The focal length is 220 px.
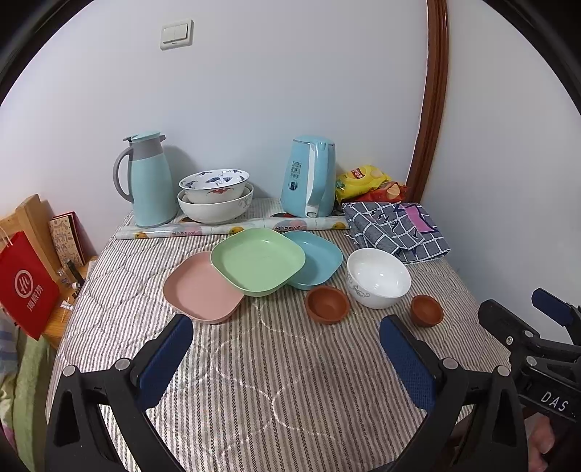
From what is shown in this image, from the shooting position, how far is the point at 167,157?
543mm

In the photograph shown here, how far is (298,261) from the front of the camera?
1.243 feet

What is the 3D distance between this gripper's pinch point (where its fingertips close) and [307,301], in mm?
221

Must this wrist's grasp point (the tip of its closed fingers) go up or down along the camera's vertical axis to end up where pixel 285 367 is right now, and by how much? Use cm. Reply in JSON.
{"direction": "down", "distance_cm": 12.6}

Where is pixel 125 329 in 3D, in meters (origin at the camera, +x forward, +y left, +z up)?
(0.291, 0.275, -0.130)

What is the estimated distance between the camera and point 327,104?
1.770ft

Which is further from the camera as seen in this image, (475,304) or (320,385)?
(475,304)

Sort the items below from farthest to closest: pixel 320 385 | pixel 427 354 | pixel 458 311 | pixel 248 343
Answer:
pixel 458 311, pixel 248 343, pixel 320 385, pixel 427 354

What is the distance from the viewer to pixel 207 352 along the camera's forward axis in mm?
289

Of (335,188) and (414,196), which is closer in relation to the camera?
(335,188)

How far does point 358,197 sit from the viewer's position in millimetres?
622

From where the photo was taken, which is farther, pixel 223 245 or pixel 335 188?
pixel 335 188

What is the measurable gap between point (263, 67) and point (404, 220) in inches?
22.16

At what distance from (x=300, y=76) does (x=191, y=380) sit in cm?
72.1

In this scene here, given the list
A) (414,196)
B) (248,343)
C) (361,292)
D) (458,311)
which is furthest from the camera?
(414,196)

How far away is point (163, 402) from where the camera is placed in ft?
0.71

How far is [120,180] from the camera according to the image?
0.54m

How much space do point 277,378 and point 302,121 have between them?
62.6 centimetres

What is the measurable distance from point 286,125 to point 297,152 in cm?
13.3

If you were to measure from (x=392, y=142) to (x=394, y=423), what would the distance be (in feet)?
2.54

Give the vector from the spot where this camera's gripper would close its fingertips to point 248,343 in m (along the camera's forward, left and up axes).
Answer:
(0.178, 0.057, -0.100)

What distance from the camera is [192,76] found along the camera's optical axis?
0.42 m

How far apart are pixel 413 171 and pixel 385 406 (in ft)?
2.51

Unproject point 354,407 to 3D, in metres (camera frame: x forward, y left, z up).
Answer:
(0.238, -0.090, -0.208)

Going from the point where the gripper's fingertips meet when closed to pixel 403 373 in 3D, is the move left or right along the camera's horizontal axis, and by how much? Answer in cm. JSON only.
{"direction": "right", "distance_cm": 5.1}

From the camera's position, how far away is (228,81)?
45.4cm

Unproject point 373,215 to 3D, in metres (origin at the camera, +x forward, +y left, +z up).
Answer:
(0.523, -0.217, 0.093)
